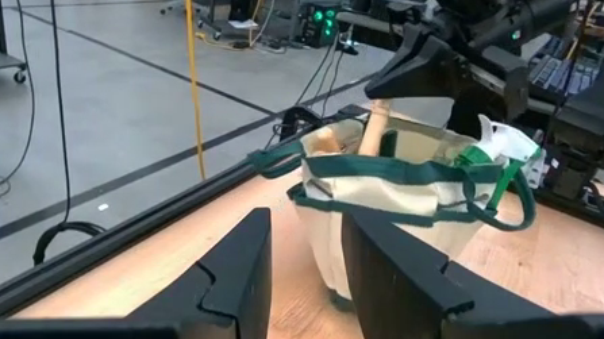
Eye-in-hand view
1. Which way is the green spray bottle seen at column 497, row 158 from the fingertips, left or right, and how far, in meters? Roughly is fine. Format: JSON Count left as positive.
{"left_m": -0.20}
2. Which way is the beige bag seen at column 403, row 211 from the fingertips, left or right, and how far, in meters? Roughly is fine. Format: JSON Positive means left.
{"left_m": -0.10}
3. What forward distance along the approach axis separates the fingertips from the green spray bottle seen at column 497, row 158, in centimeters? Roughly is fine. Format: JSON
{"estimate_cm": 26}
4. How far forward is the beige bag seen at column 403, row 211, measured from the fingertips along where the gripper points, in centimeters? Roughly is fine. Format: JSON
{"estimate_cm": 22}
